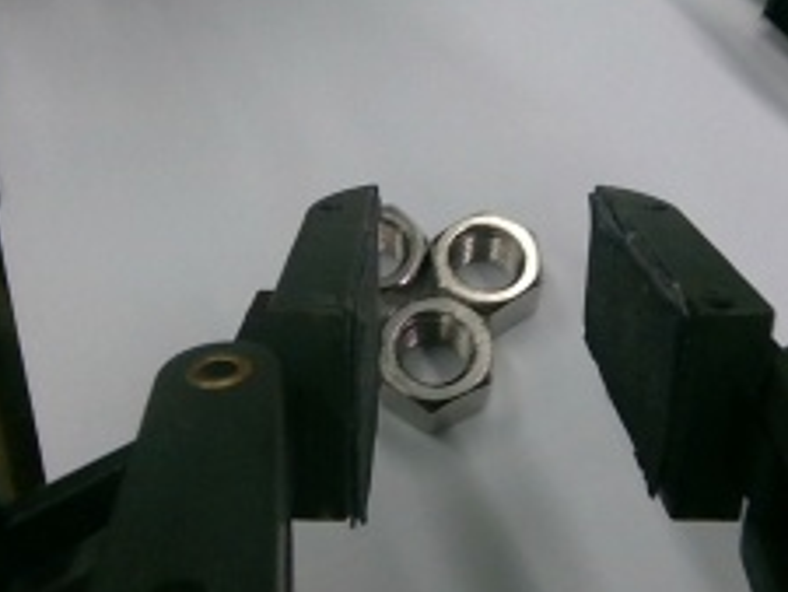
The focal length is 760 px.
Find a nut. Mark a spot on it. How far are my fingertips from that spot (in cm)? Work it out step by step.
Where the fingertips would meet: pixel (482, 246), depth ≈ 11.2 cm
Nut: pixel (436, 327), depth ≈ 14.5 cm
Forward = object depth - fingertip depth = 14.5 - 11.2 = 3.3 cm
Right of the fingertips ≈ -0.6 cm
Down from the fingertips ≈ 1.7 cm
Total distance = √(forward² + right² + down²) = √(3.3² + (-0.6)² + 1.7²) = 3.8 cm
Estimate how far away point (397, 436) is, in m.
0.141
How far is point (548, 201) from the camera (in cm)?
17.3
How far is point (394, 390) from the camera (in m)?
0.134
